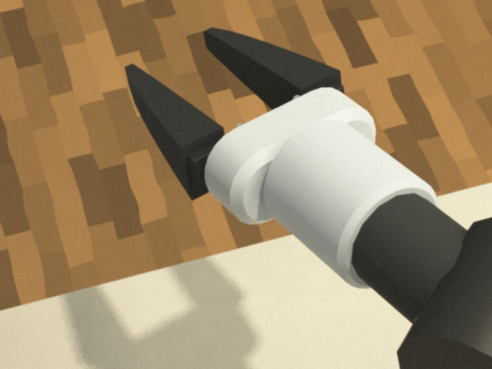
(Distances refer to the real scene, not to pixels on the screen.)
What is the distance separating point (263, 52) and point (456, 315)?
0.23 meters

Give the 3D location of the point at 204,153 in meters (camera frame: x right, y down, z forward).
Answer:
(-0.020, -0.015, 0.628)

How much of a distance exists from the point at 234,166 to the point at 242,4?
52.65 inches

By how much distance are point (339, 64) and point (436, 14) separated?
177 mm

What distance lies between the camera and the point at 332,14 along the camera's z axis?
190.5 cm

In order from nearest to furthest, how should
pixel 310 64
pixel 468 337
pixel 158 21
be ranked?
1. pixel 468 337
2. pixel 310 64
3. pixel 158 21

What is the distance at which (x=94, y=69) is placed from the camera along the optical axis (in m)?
1.84

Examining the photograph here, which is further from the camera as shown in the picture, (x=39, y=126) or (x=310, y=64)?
(x=39, y=126)

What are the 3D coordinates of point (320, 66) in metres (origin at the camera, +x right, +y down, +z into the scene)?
(0.039, -0.061, 0.664)

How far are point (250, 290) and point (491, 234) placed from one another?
0.32m

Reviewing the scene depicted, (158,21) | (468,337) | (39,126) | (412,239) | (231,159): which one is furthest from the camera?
(158,21)

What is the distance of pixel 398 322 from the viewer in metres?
0.81

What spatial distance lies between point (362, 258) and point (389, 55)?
132.0 centimetres

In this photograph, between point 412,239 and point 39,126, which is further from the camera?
point 39,126

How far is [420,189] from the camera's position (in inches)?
22.58

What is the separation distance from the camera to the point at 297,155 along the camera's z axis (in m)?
0.59

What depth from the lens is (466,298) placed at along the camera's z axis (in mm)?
507

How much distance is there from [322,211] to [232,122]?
1215 millimetres

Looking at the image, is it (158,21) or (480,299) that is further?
(158,21)

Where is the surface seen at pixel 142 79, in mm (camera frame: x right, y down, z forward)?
(-55, -56, 688)

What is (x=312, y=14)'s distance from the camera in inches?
75.02

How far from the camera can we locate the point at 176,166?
65.0 centimetres

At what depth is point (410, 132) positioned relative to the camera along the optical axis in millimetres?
1771
